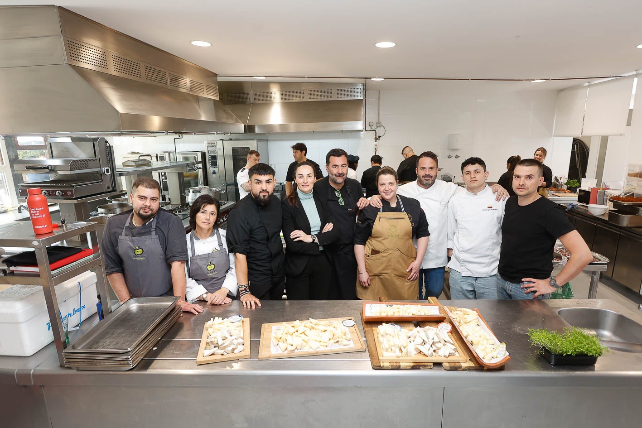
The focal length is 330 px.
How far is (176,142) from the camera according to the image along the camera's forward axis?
595 cm

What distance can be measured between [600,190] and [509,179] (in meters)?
1.64

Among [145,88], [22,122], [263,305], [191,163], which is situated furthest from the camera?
[191,163]

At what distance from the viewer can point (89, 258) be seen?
5.36ft

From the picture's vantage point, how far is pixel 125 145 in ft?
19.5

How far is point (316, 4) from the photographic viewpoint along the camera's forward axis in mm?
2188

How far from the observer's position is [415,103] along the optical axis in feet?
21.1

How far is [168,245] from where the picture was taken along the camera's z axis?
2150mm

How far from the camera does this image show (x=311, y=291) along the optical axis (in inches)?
109

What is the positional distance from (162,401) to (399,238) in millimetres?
1803

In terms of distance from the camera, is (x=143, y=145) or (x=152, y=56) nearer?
(x=152, y=56)

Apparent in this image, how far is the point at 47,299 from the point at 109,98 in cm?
163

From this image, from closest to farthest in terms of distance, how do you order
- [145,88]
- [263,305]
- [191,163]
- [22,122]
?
[263,305]
[22,122]
[145,88]
[191,163]

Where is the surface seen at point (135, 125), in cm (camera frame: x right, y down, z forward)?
(-140, -67, 250)

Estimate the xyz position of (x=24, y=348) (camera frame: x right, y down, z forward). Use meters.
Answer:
(-1.40, 0.63, 1.56)

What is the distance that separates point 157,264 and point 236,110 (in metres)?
4.12

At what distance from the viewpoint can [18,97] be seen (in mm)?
2426

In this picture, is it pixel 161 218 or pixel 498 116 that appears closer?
pixel 161 218

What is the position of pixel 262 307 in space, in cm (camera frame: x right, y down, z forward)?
(-36, 57, 201)

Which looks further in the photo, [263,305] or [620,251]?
[620,251]

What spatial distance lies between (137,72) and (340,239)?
7.76ft

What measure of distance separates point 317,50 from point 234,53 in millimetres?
863

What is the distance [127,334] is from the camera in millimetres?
1594
